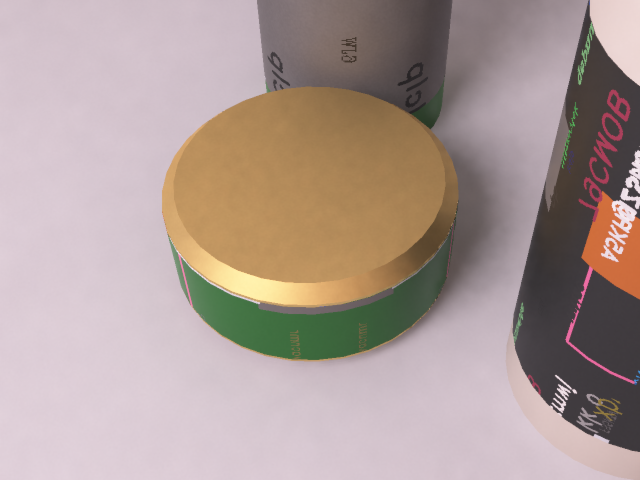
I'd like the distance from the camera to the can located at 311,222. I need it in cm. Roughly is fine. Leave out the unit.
24

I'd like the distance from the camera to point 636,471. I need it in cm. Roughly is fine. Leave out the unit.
22

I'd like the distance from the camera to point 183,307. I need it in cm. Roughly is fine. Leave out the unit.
26

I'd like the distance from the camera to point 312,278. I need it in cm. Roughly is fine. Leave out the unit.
22

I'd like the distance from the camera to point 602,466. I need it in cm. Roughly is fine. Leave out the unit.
22

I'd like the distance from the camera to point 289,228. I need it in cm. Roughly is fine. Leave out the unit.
23

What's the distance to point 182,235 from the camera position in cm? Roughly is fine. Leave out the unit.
24

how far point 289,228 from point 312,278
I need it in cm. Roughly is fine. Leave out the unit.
2

